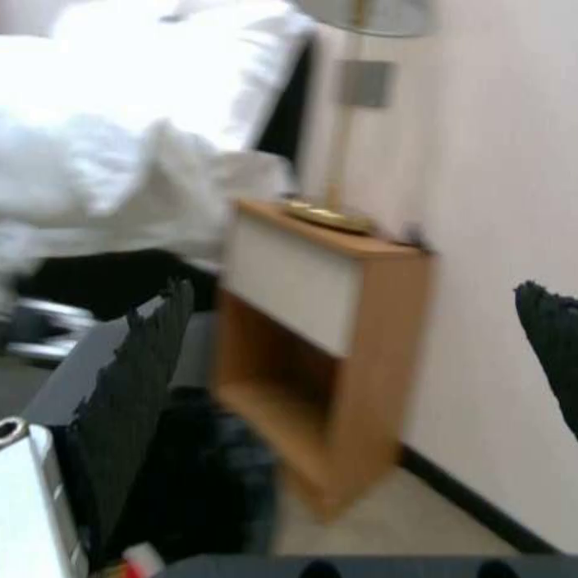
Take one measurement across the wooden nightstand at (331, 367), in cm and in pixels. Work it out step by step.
True span ≈ 48.1 cm
Edges: (217, 346), (410, 382)
Span in the image = √((410 - 217)² + (382 - 346)²) = 196 px
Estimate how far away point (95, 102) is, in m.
0.678
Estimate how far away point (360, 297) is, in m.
0.743
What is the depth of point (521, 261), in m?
0.861
